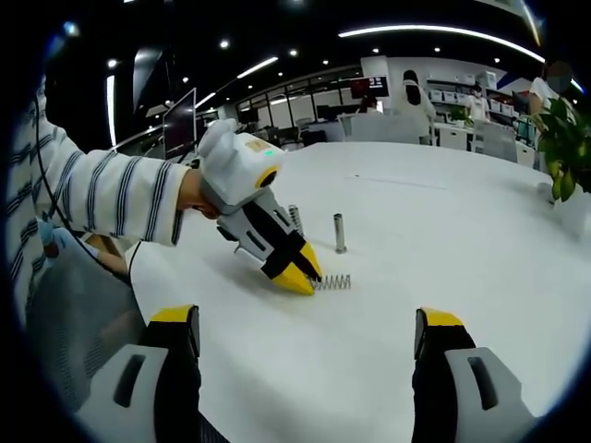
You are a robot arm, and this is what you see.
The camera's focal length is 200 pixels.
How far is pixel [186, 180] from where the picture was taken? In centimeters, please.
19.2 cm
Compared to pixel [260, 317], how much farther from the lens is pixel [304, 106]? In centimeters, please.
474.2 cm
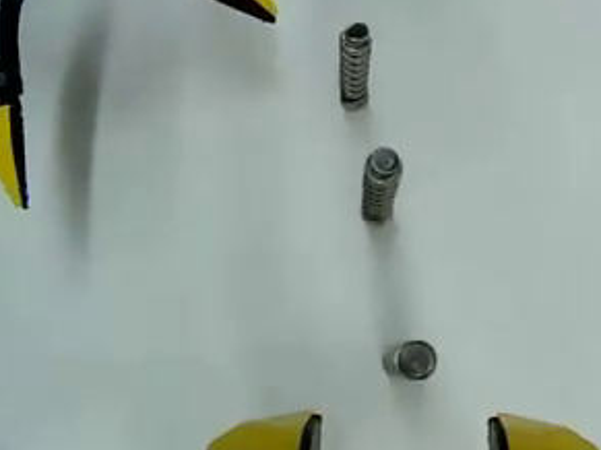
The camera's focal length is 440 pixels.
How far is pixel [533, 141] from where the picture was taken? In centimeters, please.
22.8 cm
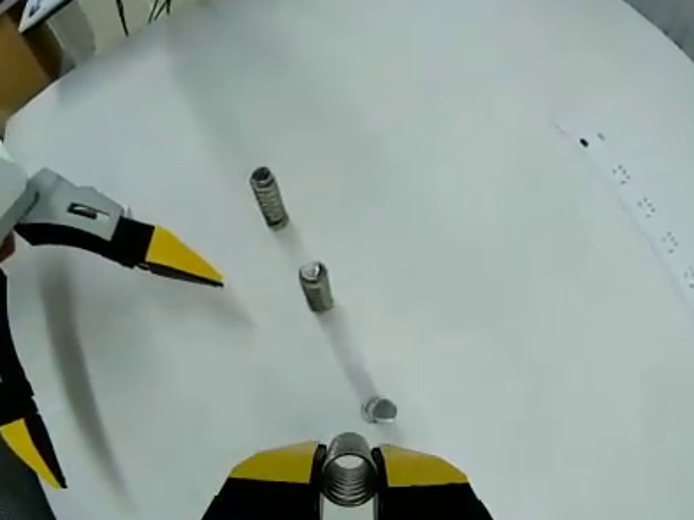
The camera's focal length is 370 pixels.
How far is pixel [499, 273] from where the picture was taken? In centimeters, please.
25.0 cm
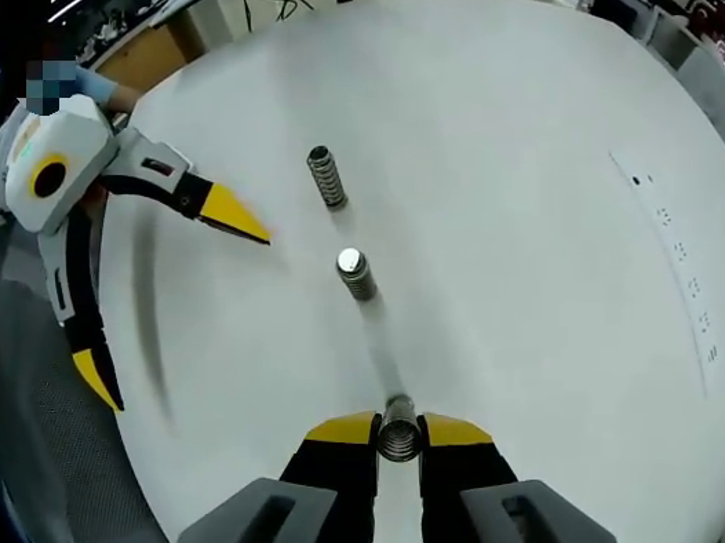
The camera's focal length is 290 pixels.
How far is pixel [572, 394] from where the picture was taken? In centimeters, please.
15.0 cm
